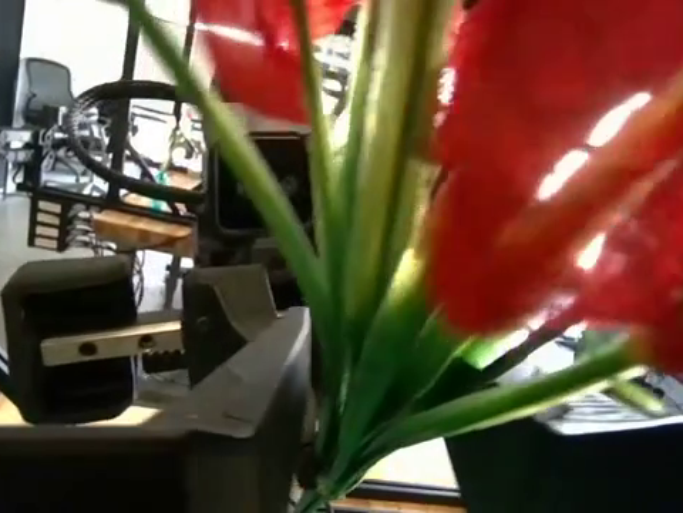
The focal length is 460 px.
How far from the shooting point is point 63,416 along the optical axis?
0.543 feet

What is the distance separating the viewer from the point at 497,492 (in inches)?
2.79

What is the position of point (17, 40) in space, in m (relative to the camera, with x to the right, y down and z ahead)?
(-2.320, -1.545, 3.214)

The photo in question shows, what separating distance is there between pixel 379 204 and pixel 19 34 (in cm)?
420.4

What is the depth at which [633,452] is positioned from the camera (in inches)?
1.70

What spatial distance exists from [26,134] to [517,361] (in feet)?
5.665

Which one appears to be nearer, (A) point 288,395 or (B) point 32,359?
(A) point 288,395

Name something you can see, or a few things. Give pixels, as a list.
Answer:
- red blooms [548,185]

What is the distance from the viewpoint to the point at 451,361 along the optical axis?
0.081 m

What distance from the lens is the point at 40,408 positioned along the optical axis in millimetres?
160

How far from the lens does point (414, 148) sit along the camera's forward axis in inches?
2.80

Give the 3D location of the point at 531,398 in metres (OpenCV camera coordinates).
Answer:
(0.026, 0.020, 0.065)

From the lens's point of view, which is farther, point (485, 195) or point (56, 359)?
point (56, 359)

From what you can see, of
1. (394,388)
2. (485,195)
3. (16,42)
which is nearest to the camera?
(485,195)

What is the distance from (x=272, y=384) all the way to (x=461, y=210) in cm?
3.8

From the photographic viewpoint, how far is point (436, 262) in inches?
2.91

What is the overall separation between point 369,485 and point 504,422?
0.669 metres

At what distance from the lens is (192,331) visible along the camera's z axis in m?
0.162
